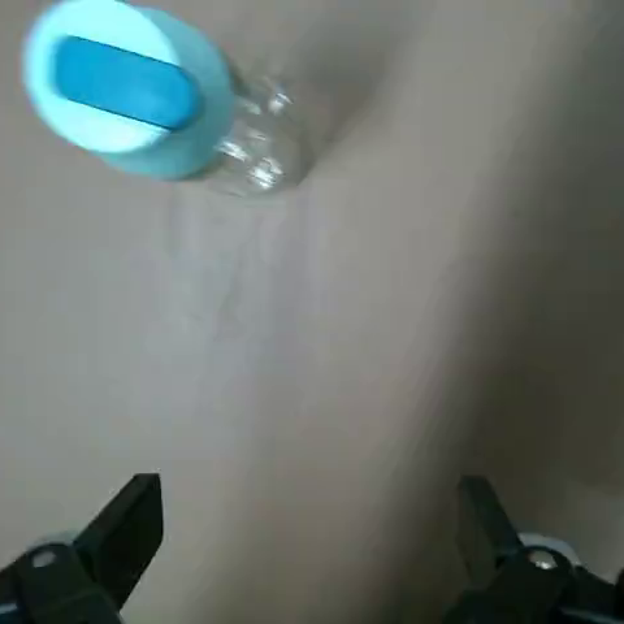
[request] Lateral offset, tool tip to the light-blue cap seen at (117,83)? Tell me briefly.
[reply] Roughly 75 mm left for the light-blue cap seen at (117,83).
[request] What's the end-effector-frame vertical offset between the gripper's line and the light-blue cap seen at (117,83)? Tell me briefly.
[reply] You need 133 mm up.
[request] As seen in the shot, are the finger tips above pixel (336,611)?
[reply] Yes.
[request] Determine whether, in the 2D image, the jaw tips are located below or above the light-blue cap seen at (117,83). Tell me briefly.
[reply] In the 2D image, the jaw tips are below the light-blue cap seen at (117,83).
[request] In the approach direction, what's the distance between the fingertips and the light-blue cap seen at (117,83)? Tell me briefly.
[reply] 44 mm forward.
